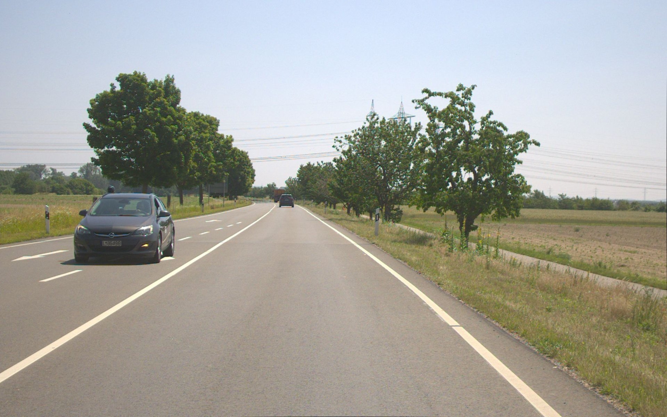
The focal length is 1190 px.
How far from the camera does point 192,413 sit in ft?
27.2

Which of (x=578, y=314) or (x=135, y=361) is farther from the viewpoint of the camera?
(x=578, y=314)

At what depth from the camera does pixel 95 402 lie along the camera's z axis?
28.3 feet

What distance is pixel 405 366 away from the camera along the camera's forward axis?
34.7 ft

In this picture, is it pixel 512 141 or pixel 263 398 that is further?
pixel 512 141

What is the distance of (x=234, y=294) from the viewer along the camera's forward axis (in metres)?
17.8

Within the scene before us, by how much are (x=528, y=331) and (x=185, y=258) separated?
49.6 ft

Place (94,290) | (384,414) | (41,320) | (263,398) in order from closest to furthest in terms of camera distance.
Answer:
1. (384,414)
2. (263,398)
3. (41,320)
4. (94,290)

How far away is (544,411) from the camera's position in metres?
8.46

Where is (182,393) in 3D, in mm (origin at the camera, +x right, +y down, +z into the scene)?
(-1132, 1428, 9060)

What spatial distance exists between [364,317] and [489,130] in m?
27.8

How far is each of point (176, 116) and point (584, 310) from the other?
65.0 meters

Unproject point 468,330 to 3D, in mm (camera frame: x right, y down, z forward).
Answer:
(1533, 1407, 13340)

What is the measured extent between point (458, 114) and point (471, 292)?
73.9 feet

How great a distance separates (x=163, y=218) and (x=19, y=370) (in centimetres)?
1623

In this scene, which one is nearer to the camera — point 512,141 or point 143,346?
point 143,346

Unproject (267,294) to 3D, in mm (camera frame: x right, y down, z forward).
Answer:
(-964, 1346, 17896)

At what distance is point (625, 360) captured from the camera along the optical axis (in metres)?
11.1

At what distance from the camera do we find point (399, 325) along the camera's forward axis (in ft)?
45.1

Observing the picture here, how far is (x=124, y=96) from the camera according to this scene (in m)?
78.2

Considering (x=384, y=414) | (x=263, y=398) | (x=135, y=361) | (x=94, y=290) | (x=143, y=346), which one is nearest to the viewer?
(x=384, y=414)

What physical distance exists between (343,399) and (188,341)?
371 cm

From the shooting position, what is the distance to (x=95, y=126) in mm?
77912
